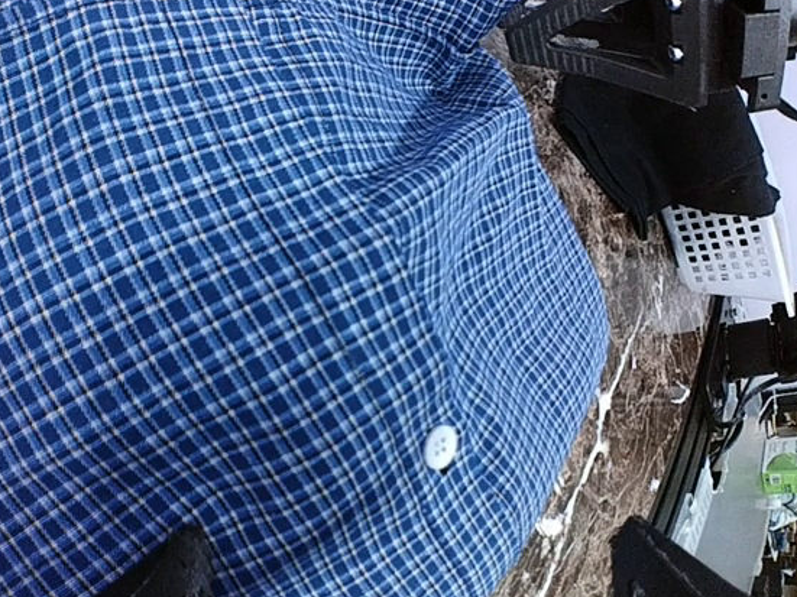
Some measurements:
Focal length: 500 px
Tapping the cloth near x=655, y=153 on its left edge sends it which way, away from the centre or toward the centre of the image? Answer: away from the centre
If the camera swivels sideways, in which direction, left or right, does the cloth near x=655, y=153 get centred before it is lost? Answer: right
